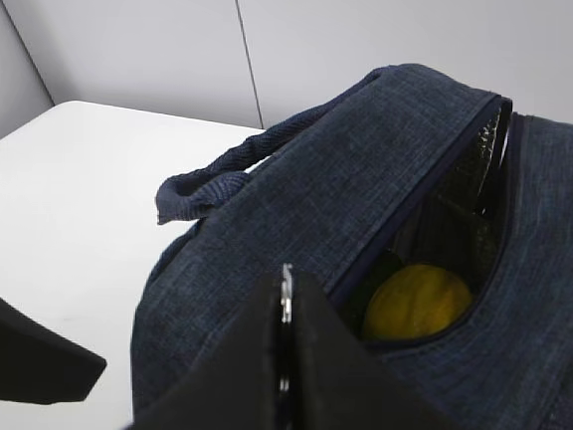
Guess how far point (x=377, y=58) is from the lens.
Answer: 52.0cm.
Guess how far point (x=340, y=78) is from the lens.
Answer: 55.9cm.
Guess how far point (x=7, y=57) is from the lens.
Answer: 75.7cm.
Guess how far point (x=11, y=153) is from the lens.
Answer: 64.2cm.
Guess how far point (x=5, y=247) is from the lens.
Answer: 49.0cm.
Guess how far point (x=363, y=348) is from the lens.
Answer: 8.6cm.
